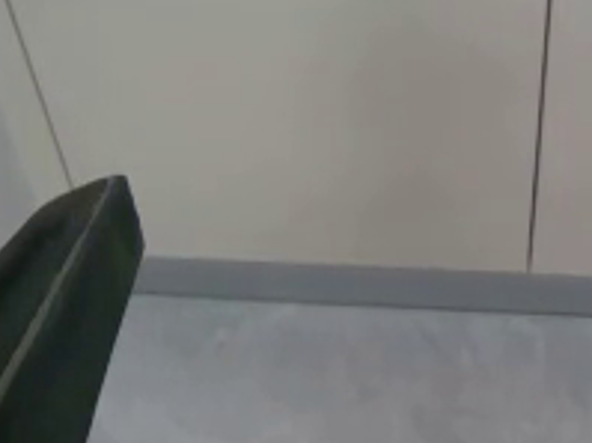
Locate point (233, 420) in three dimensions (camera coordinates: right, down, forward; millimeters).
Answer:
(-58, 196, 966)

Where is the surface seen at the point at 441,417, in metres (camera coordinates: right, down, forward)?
(0.144, 0.192, 0.937)

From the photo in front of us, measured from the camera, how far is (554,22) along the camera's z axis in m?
0.715

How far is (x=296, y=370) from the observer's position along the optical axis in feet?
3.277

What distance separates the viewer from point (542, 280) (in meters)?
0.981

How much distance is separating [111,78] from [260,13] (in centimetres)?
14.9

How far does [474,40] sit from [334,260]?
274 millimetres

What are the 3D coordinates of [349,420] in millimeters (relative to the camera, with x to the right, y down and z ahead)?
(55, 195, 949)

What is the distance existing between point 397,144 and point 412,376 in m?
0.269

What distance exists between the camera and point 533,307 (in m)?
1.010

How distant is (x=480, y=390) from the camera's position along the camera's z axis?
95.3 cm

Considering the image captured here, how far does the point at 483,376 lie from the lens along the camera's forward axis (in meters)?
0.962

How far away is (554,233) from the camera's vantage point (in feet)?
2.839

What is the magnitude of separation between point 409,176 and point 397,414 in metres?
0.249

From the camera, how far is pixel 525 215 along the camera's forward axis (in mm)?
855

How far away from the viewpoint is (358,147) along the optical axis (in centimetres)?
83.7
